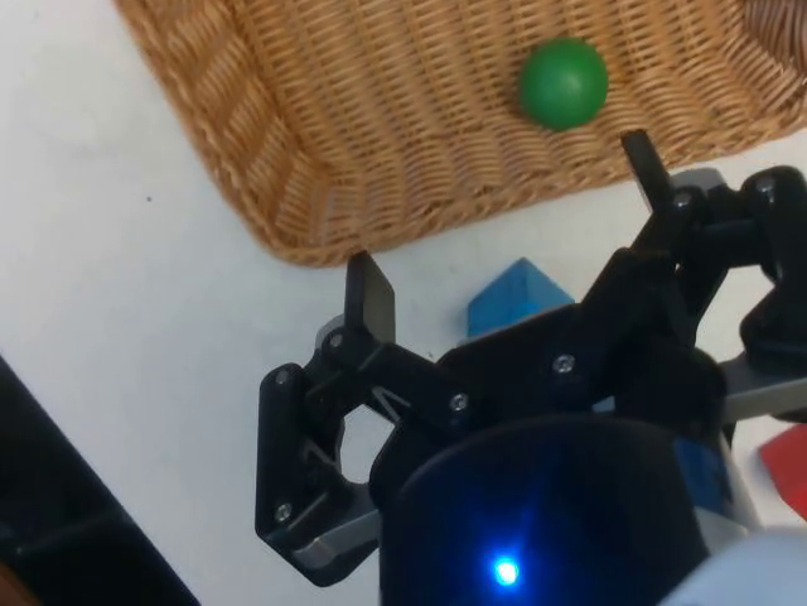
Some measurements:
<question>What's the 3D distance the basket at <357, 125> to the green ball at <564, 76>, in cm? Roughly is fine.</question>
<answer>11 cm</answer>
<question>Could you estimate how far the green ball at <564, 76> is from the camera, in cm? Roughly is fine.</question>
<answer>36 cm</answer>
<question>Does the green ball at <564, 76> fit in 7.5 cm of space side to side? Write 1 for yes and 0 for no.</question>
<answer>1</answer>
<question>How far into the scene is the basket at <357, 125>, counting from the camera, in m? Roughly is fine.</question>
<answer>0.42 m</answer>
